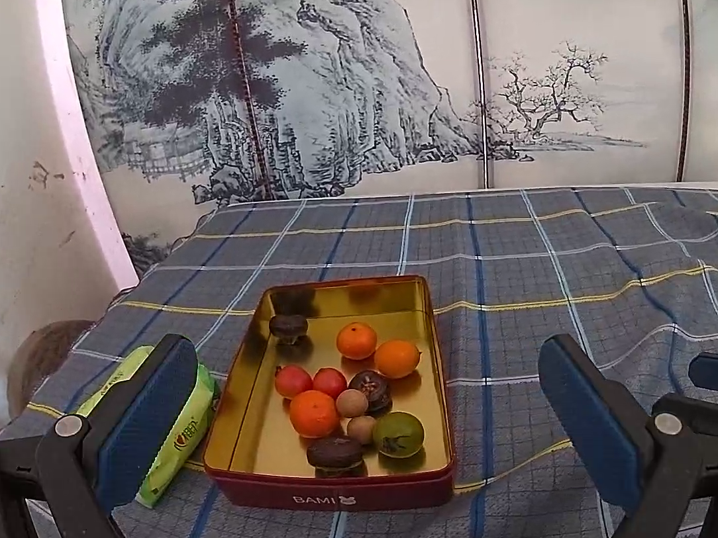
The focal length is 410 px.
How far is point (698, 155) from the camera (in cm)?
72.6
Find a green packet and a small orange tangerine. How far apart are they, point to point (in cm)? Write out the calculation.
Green packet: at (188, 431), depth ~ 27.7 cm
Small orange tangerine: at (397, 359), depth ~ 34.6 cm
Difference in the image plane ~ 17.9 cm
Depth difference = 34.6 - 27.7 = 6.9 cm
Total distance = sqrt(difference in the image plane**2 + depth difference**2) = sqrt(17.9**2 + 6.9**2) = 19.2 cm
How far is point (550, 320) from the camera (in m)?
0.398
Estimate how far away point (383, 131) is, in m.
0.853
